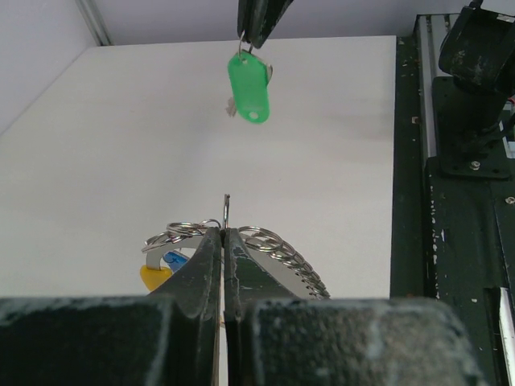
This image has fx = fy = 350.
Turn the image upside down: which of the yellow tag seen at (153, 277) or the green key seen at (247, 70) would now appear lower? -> the green key
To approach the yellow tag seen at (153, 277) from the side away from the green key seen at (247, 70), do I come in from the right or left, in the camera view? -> left
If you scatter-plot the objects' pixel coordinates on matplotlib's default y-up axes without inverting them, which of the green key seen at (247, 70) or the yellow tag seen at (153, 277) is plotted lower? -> the green key
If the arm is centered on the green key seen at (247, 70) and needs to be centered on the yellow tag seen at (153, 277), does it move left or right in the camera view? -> left
